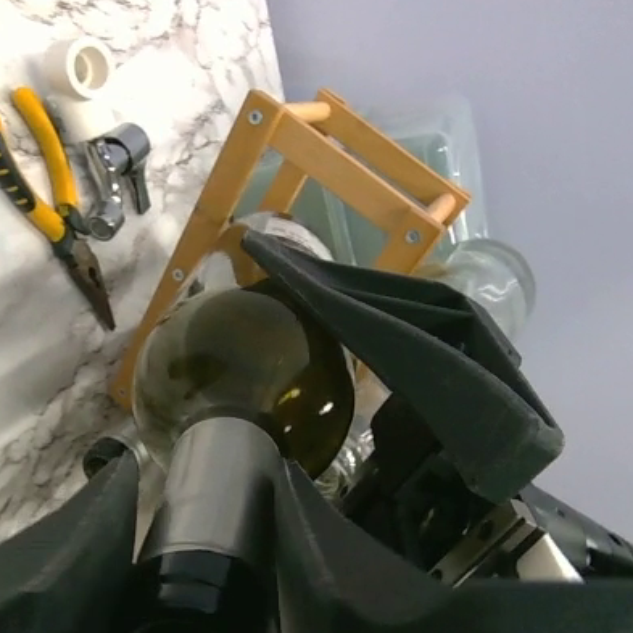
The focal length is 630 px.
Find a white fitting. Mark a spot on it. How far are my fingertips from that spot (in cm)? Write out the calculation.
Where the fingertips would meet: at (203, 473), depth ≈ 14.9 cm
White fitting: at (78, 66), depth ≈ 38.7 cm
Forward = object depth − fingertip depth = 38.7 − 14.9 = 23.8 cm
Right of the fingertips ≈ -8.9 cm
Down from the fingertips ≈ -22.0 cm
Straight-line distance = √(forward² + right² + down²) = √(23.8² + (-8.9)² + (-22.0)²) = 33.6 cm
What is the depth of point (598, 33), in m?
0.656
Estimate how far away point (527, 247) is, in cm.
76.6
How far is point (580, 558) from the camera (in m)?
0.189
